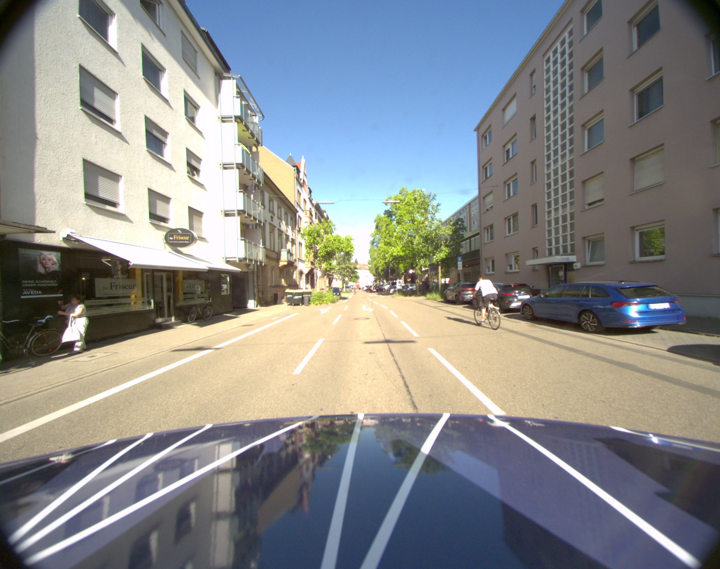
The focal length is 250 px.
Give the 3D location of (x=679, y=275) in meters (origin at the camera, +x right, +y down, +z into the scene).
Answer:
(10.94, -0.41, 8.69)

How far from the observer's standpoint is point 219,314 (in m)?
14.3

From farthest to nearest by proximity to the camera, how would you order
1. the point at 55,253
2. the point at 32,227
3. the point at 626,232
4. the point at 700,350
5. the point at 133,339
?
the point at 626,232
the point at 133,339
the point at 55,253
the point at 32,227
the point at 700,350

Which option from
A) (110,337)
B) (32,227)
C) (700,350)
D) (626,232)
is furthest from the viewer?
(626,232)

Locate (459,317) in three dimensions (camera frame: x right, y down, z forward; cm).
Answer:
(469, 147, 1213)

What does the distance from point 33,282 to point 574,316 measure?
14.9 metres

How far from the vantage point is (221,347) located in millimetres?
7691

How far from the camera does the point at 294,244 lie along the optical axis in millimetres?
30740

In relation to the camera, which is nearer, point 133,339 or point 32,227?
point 32,227

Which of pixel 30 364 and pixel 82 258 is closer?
pixel 30 364

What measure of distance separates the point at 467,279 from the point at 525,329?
25.3 m

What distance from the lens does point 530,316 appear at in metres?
9.87

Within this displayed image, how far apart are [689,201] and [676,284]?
9.04 ft

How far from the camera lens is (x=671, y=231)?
8881 mm

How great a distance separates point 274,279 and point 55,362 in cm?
1766

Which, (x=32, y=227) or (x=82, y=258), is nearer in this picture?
(x=32, y=227)

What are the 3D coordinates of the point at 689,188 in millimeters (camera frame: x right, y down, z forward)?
(10849, -3259, 8375)

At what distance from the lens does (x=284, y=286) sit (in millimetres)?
25968

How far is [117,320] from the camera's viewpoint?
8.41m

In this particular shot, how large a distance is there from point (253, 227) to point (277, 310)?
6510 millimetres

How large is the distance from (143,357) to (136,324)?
3.25 metres

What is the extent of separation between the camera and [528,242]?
16687 millimetres

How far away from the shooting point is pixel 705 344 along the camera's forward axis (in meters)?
6.12
